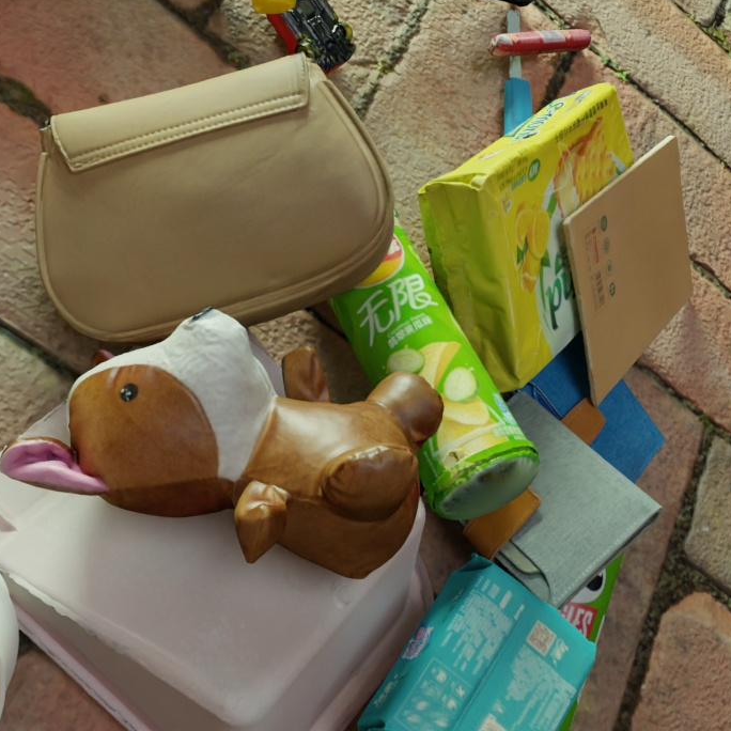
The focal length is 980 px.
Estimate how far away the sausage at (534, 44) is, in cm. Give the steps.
Edge pixels: (489, 46), (591, 38)
Actual size ≈ 8.8 cm
Apparent size = √((591 - 489)² + (46 - 38)²) = 102 px
Distance = focal length · actual size / apparent size = 980 · 8.8 / 102 = 84.5 cm
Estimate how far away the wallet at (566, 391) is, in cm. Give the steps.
Edge pixels: (548, 363), (658, 452)
Actual size ≈ 10.8 cm
Apparent size = √((658 - 548)² + (452 - 363)²) = 141 px
Distance = focal length · actual size / apparent size = 980 · 10.8 / 141 = 75.1 cm
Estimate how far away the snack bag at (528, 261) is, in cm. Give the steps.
Edge pixels: (436, 281), (633, 154)
Actual size ≈ 17.3 cm
Apparent size = √((633 - 436)² + (281 - 154)²) = 234 px
Distance = focal length · actual size / apparent size = 980 · 17.3 / 234 = 72.5 cm
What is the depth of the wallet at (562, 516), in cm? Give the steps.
Edge pixels: (507, 402), (651, 523)
Actual size ≈ 12.5 cm
Apparent size = √((651 - 507)² + (523 - 402)²) = 188 px
Distance = focal length · actual size / apparent size = 980 · 12.5 / 188 = 65.2 cm
